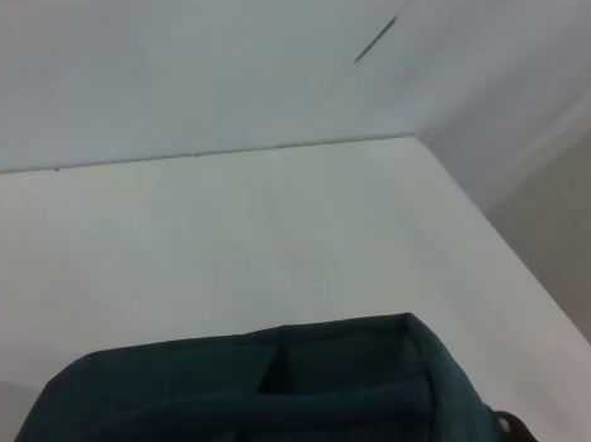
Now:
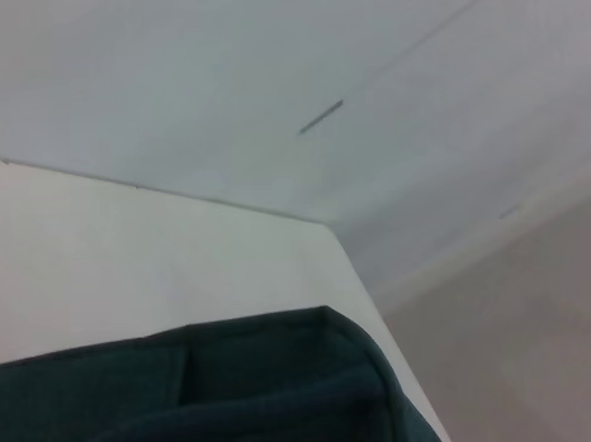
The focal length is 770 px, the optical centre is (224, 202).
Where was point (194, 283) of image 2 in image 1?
[271, 240]
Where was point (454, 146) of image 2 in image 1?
[536, 26]
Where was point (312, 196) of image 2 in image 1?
[387, 115]
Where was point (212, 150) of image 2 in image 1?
[263, 102]
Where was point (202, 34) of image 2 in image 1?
[215, 3]
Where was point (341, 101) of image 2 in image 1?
[392, 20]
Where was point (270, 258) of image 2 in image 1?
[352, 191]
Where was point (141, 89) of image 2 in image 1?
[169, 69]
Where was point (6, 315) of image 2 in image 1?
[81, 326]
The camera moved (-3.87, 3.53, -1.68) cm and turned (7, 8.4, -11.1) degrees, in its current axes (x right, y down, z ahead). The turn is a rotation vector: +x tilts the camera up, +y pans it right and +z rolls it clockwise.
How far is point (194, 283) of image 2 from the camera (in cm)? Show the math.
Match in image 1: (271, 240)
Lens distortion: small
With the camera's turn undone = (271, 240) rotated by (-7, -8.4, 11.1) degrees = (141, 333)
Shift in x = 141 - 194 = -53 px
Pixels from centre = 141 - 224 = -83 px
Depth = (focal length · move right - pixels from centre · move ahead) / shift = (770 · (-3.87) - (-83) · (-1.68)) / (-53) = (-2979.9 - 139.44) / (-53) = -3119.34 / (-53) = 58.9 cm
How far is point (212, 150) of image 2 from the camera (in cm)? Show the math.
Match in image 1: (263, 102)
Lens distortion: small
With the camera's turn undone = (263, 102) rotated by (-7, -8.4, 11.1) degrees = (160, 195)
Shift in x = 160 - 212 = -52 px
Pixels from centre = 160 - 224 = -64 px
Depth = (focal length · move right - pixels from centre · move ahead) / shift = (770 · (-3.87) - (-64) · (-1.68)) / (-52) = (-2979.9 - 107.52) / (-52) = -3087.42 / (-52) = 59.4 cm
